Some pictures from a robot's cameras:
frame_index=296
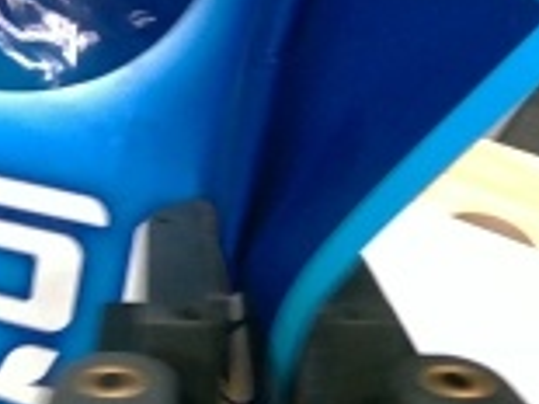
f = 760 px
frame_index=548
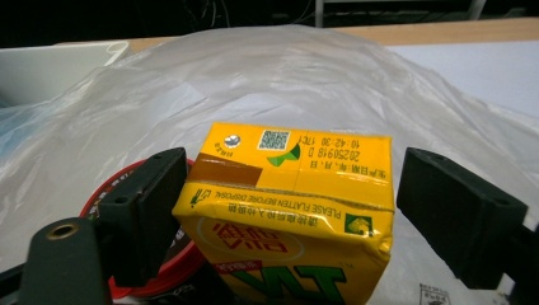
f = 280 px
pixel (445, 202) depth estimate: 7 cm.
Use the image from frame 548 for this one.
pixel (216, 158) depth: 9 cm.
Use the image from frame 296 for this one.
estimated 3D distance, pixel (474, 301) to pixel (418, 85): 25 cm.
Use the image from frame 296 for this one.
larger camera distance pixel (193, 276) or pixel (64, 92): Pixel (64, 92).
